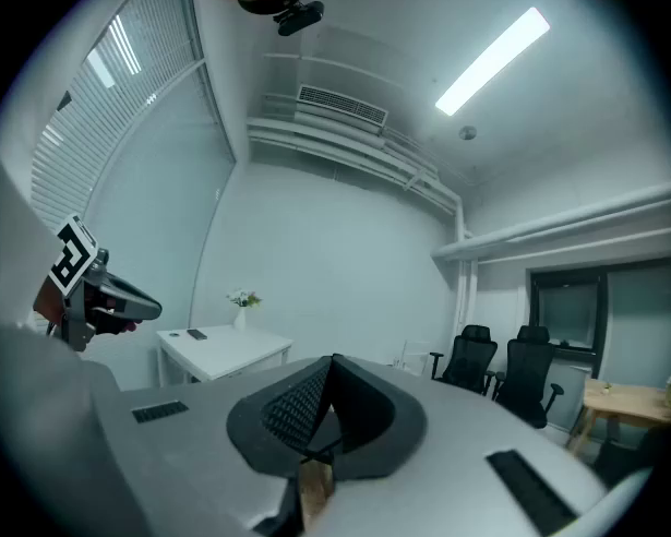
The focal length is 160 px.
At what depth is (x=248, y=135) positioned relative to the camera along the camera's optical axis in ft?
4.86

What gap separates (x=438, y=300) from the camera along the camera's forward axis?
2.26m

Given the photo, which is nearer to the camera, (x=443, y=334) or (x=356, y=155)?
(x=356, y=155)

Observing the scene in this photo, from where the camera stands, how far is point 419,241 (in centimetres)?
228.8

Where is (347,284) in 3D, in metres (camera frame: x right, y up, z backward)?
(0.142, -0.188, -1.927)

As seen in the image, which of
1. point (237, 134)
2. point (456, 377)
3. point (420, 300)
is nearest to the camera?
point (237, 134)

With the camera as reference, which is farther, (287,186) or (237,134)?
(287,186)

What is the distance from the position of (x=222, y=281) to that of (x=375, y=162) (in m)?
2.26

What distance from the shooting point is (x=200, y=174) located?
986 mm

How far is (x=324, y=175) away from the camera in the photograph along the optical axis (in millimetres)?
2037

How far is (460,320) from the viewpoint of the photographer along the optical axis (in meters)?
1.88

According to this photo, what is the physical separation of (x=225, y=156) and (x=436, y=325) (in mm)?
3413

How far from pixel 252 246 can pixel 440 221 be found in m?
2.86

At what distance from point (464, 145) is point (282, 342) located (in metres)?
3.22

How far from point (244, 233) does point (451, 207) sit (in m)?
2.88

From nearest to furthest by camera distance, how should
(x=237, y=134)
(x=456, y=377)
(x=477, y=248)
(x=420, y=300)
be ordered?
(x=237, y=134) → (x=456, y=377) → (x=477, y=248) → (x=420, y=300)

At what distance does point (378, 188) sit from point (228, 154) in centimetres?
192.4

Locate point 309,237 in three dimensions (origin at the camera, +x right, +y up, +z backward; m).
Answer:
(-0.305, 0.363, -1.885)

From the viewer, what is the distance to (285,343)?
1.19 meters

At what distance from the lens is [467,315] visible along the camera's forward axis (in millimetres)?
1785

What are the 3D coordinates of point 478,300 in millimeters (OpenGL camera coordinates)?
(1974, -431, -1824)

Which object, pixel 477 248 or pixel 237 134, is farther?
pixel 477 248

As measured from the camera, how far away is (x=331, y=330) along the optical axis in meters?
1.81
